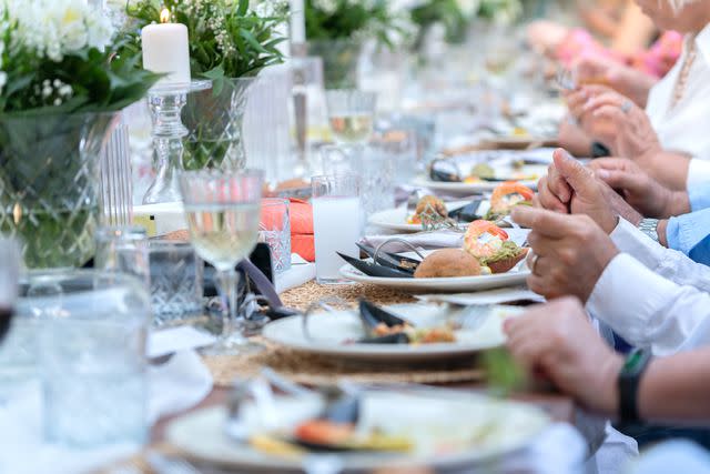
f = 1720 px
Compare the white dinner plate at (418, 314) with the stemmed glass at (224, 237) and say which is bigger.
the white dinner plate
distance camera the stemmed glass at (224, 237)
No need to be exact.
about 6 ft
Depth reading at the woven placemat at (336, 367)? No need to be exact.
about 6 ft
